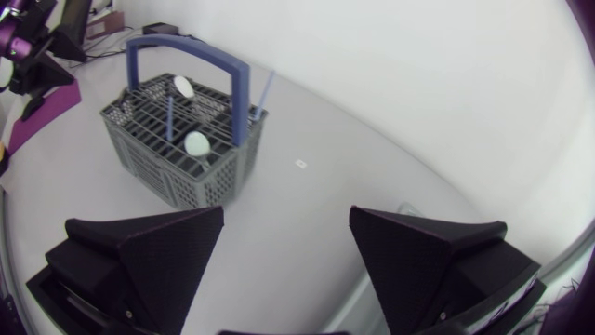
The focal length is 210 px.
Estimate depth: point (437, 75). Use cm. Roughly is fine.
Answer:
39 cm
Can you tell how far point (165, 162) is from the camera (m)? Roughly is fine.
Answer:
0.19 m
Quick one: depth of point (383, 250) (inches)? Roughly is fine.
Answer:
3 in
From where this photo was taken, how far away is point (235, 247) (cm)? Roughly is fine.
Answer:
26 cm
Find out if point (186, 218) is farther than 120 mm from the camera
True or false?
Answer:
False
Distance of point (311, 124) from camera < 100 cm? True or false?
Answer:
True
